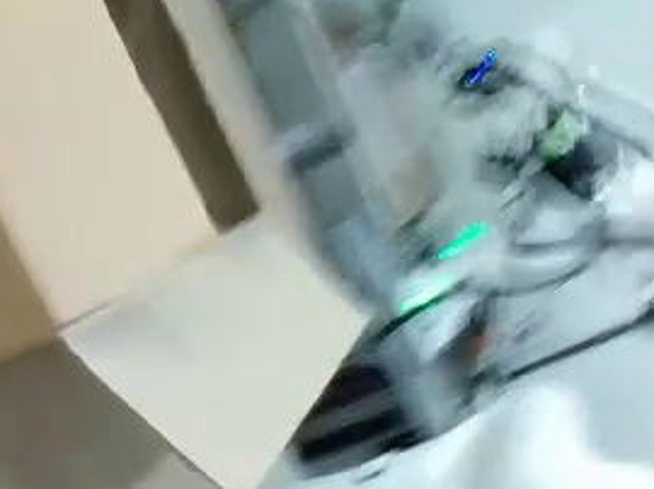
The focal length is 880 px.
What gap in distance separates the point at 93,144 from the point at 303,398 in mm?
220

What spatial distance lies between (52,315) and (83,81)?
0.138m

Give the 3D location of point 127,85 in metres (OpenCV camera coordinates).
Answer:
(-0.116, -0.093, 0.497)

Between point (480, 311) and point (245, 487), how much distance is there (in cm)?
205.9

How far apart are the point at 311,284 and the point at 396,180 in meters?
1.433

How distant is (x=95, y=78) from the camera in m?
0.480

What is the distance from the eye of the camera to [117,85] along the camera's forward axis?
491 mm

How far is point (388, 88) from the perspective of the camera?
2386 millimetres

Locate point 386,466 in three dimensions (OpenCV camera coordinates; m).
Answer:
(0.071, 0.258, 1.002)

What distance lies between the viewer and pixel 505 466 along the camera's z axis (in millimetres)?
929

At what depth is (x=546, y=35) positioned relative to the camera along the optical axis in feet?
10.823

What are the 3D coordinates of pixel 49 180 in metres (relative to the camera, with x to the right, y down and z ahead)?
(-0.143, -0.034, 0.437)

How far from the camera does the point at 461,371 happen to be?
2288 mm

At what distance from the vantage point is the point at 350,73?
2.157m

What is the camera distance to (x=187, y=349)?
515mm

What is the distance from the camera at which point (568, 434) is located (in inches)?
37.94

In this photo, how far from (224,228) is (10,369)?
8.70 inches

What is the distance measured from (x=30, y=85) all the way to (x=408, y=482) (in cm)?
67.6
